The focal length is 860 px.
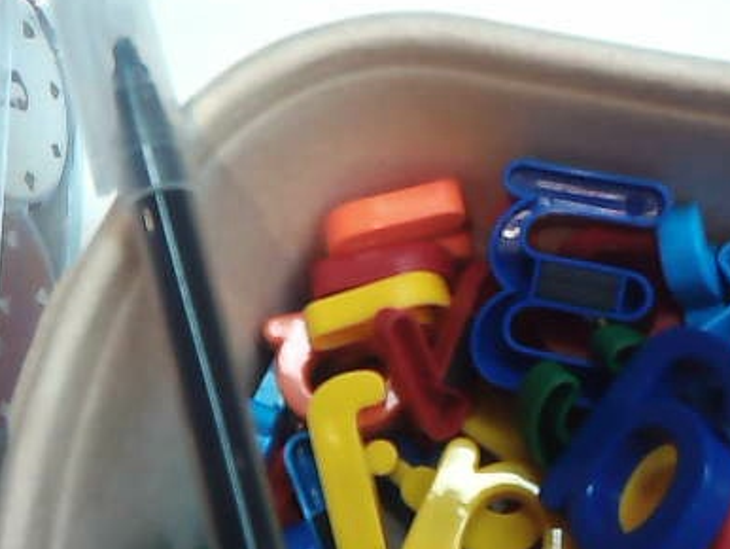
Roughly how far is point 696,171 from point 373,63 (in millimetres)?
47

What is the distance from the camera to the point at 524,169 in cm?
12.5

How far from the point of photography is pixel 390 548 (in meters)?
0.128

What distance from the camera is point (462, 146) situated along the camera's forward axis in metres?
0.128

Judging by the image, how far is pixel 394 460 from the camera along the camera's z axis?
13.1cm

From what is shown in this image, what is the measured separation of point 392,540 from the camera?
0.421 ft

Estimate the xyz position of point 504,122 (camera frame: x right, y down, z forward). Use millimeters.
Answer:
(20, -22, 122)

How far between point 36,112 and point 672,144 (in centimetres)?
11.6

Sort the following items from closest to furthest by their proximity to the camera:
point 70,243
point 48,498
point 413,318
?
point 48,498, point 413,318, point 70,243

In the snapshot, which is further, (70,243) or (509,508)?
(70,243)

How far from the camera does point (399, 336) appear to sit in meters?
0.128

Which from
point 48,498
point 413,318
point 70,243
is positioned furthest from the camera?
point 70,243

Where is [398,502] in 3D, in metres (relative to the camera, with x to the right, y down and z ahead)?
(0.005, 0.035, 0.131)

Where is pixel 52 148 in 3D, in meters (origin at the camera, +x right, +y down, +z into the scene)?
(-0.061, -0.025, 0.169)

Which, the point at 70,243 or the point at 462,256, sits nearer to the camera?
the point at 462,256

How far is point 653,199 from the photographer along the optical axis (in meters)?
0.122

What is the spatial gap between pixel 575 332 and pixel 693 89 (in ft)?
0.119

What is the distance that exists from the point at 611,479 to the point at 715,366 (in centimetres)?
2.0

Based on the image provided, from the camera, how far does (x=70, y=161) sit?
174mm

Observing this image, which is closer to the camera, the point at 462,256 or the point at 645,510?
the point at 645,510

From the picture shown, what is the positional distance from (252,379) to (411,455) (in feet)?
0.096

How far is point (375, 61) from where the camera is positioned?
0.384ft
